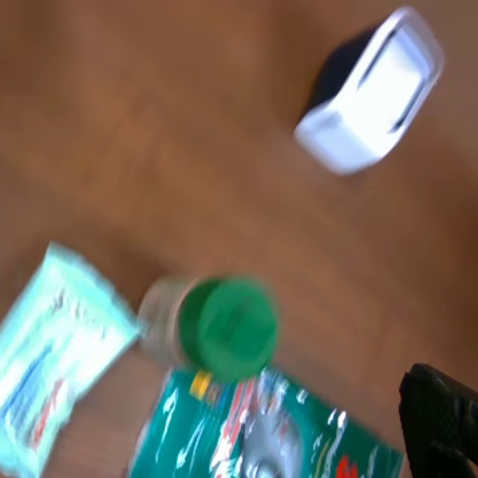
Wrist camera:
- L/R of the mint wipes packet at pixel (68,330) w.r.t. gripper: left
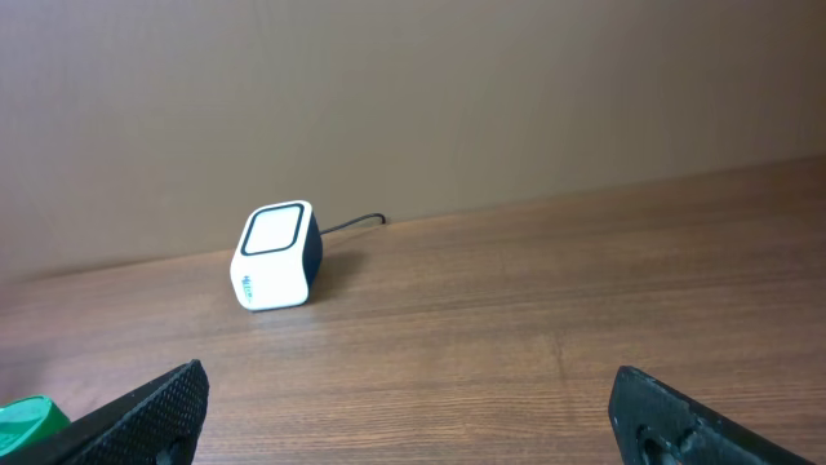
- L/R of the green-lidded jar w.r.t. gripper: left
